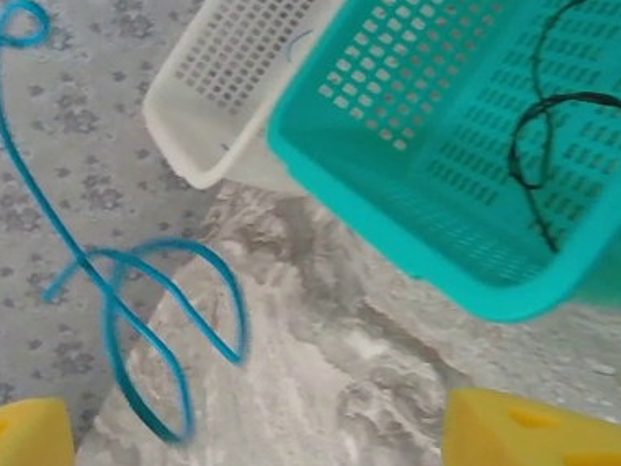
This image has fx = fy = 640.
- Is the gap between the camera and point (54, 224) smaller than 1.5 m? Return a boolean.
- true
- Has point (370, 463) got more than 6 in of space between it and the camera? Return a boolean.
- true
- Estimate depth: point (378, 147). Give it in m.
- 0.452 m
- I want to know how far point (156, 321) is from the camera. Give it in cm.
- 65.3 cm
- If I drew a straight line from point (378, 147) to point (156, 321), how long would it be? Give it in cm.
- 32.5 cm
